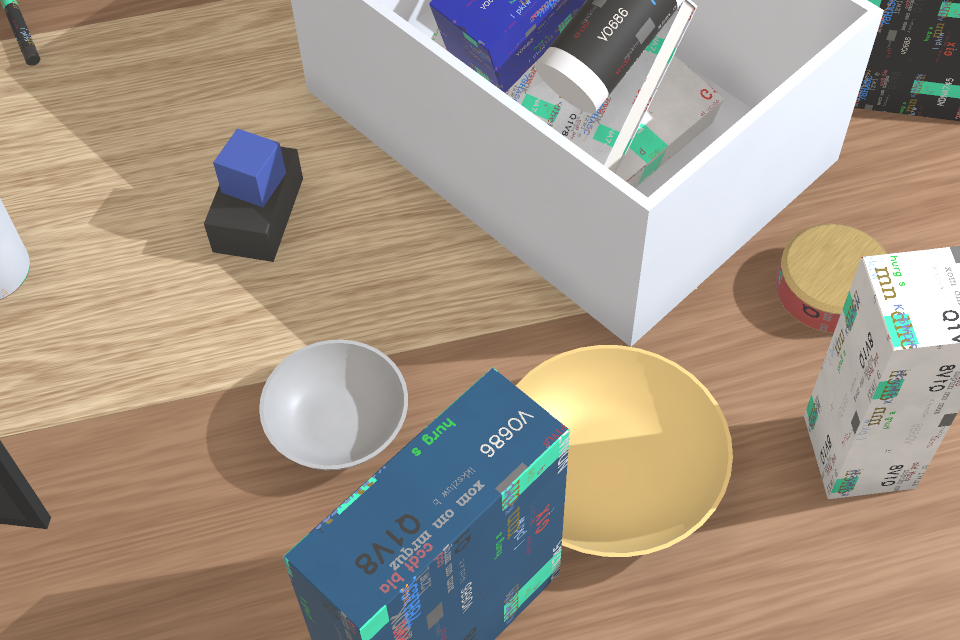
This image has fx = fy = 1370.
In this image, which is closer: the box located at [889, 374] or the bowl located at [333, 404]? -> The box
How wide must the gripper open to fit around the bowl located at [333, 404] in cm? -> 10.7 cm
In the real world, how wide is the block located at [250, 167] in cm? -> 5.4 cm
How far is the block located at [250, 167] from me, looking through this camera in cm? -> 105.7 cm
